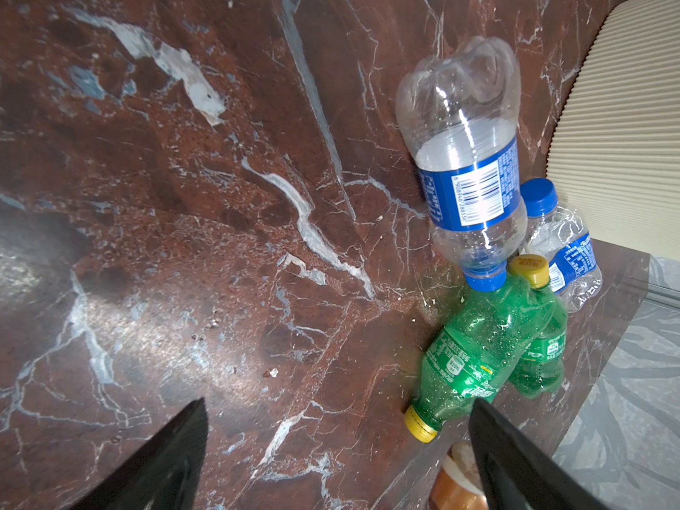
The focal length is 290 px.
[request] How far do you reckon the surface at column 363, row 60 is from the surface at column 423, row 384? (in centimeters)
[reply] around 24.4 cm
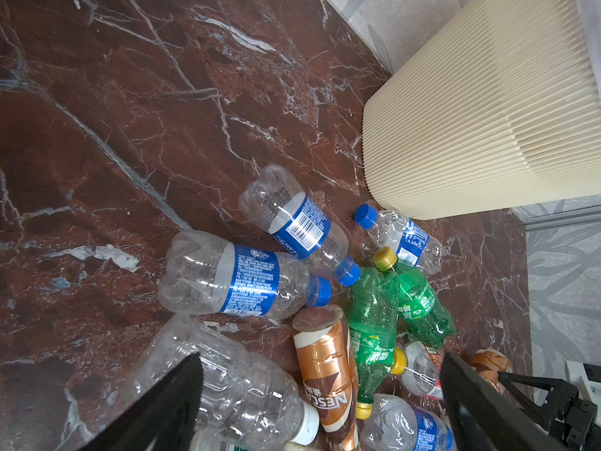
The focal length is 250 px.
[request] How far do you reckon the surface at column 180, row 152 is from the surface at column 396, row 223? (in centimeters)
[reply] around 28.6 cm
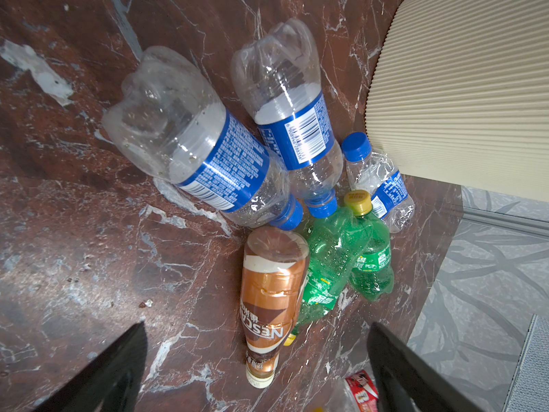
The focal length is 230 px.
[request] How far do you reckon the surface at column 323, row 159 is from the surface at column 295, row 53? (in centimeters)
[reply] around 7.4 cm
